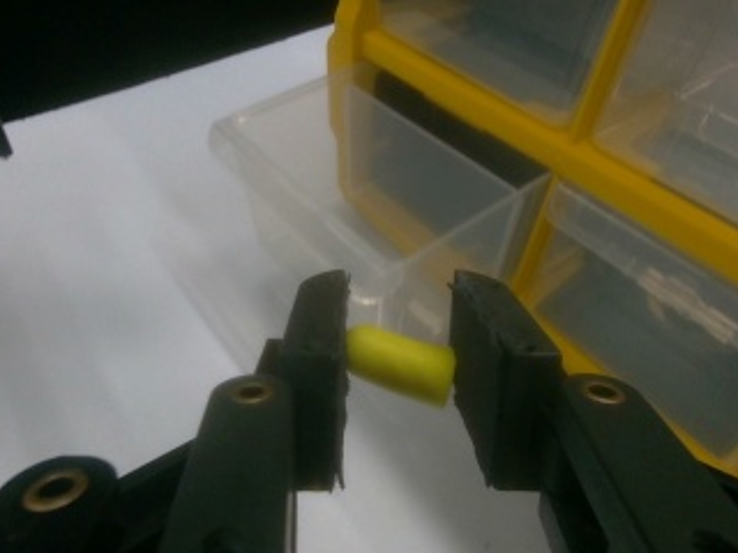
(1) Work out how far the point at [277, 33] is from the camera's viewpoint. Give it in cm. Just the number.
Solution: 51.2
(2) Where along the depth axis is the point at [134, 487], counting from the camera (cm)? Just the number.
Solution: 6.2
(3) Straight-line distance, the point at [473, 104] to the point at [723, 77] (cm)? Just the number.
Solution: 8.9
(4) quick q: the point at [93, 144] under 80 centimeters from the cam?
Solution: yes
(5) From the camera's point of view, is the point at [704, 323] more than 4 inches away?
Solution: yes
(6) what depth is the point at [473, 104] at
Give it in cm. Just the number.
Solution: 21.6
